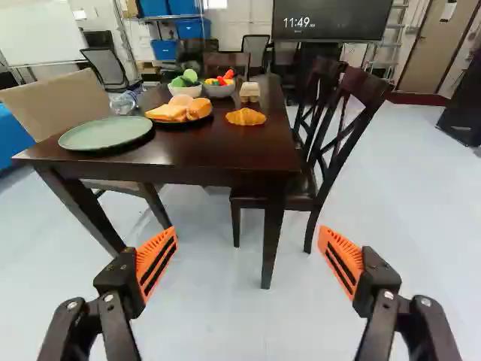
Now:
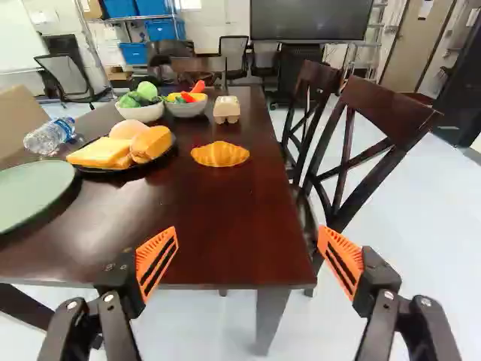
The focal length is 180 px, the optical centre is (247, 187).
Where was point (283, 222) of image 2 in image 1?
[286, 151]
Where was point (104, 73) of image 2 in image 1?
[136, 67]
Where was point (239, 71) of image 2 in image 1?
[259, 68]
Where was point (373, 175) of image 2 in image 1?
[354, 135]
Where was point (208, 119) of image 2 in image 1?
[234, 101]
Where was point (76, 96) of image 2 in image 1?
[113, 86]
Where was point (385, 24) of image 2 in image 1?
[405, 25]
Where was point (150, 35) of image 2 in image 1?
[179, 33]
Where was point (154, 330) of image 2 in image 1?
[182, 263]
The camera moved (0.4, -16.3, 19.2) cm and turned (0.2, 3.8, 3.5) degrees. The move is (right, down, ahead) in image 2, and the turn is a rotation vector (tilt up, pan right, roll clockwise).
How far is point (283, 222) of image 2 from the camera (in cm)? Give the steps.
Same point in image 1: (286, 151)
Lens distortion: small
With the camera's turn undone = (286, 151) rotated by (-0.2, -3.8, -3.5) degrees = (271, 150)
Disparity in y = 150 - 222 = -72 px
Pixels from centre = 150 - 187 = -37 px
Depth = (focal length · move down - pixels from centre · move ahead) / disparity = (180 · (-16.3) - (-37) · 19.2) / (-72) = (-2934 - (-710.4)) / (-72) = -2223.6 / (-72) = 30.9 cm
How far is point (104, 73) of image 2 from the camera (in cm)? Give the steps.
Same point in image 1: (136, 67)
Lens distortion: small
With the camera's turn undone = (136, 67) rotated by (-0.2, -3.8, -3.5) degrees = (112, 70)
Disparity in x = 112 - 104 = 8 px, too small to triangulate
Depth ≈ 332.0 cm
